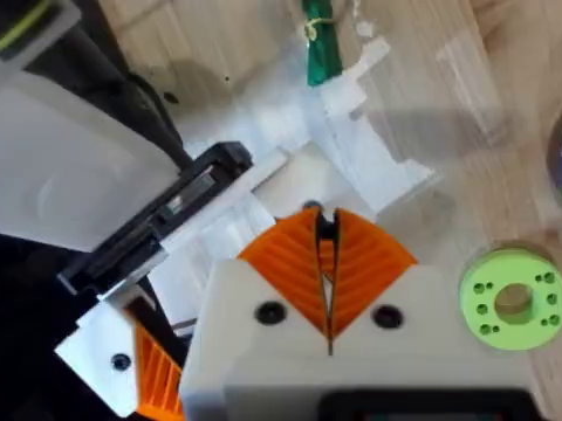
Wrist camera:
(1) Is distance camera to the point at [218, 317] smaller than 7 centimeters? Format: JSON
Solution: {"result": false}
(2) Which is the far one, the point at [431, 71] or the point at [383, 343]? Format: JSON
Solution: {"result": "point at [431, 71]"}
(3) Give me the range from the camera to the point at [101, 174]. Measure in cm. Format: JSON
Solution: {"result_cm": 17.3}
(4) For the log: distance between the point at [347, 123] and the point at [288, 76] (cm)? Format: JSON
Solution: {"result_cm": 6.4}
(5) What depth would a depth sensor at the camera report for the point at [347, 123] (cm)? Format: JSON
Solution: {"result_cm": 36.6}
